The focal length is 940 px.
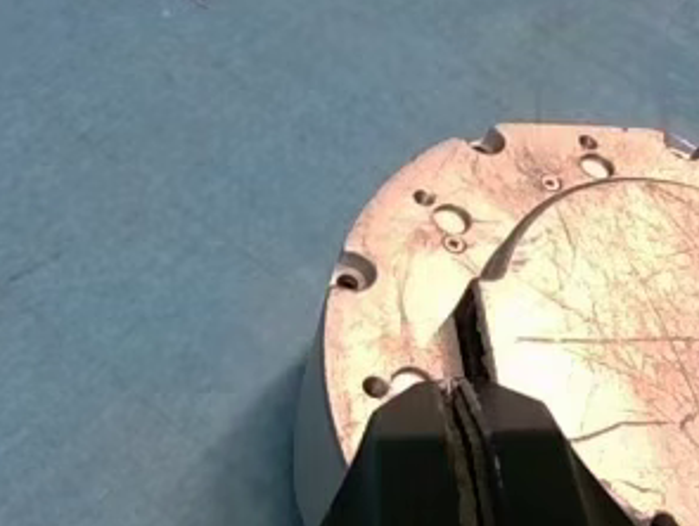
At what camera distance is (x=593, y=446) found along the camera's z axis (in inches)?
3.97

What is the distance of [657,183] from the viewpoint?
127 mm

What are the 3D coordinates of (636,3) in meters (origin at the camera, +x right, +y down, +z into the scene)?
(0.080, -0.072, 0.256)

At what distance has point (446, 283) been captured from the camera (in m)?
0.12

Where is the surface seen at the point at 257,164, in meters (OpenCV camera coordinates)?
(-0.018, -0.019, 0.184)

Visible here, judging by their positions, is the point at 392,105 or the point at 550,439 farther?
the point at 392,105

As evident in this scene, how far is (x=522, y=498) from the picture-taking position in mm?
73

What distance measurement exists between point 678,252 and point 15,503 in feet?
0.32

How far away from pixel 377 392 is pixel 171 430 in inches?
1.88

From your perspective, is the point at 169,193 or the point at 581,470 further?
the point at 169,193

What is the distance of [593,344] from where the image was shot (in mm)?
109

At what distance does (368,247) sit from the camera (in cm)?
12.1

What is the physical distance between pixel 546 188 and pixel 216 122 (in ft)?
0.26

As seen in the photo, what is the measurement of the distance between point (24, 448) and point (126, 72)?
85 millimetres

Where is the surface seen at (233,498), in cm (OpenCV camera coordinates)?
(-1.7, 3.6, 14.1)

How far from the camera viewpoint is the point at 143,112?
7.27 inches

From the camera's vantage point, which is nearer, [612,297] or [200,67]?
[612,297]

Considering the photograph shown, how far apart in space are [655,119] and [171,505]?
0.15 metres

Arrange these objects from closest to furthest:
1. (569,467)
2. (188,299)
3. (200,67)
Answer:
1. (569,467)
2. (188,299)
3. (200,67)

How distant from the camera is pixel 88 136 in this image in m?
0.18

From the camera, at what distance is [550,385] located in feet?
0.34

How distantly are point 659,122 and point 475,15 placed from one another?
53 mm

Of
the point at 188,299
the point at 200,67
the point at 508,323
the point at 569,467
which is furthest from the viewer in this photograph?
the point at 200,67
